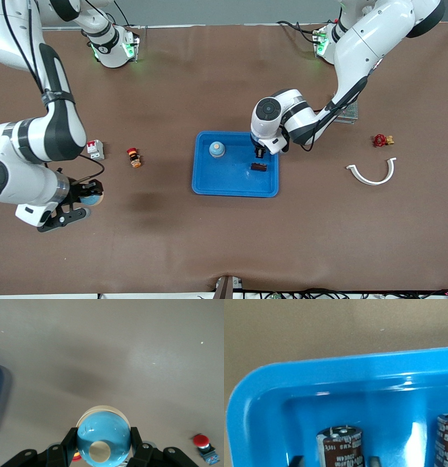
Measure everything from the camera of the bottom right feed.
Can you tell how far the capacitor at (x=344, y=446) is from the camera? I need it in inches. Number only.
5.4
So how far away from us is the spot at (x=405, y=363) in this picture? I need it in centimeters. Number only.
12.5
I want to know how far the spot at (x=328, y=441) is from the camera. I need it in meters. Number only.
0.138
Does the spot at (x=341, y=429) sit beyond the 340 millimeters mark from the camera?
No
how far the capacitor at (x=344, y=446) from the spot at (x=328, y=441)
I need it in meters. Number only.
0.009
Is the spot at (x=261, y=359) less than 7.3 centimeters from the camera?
No
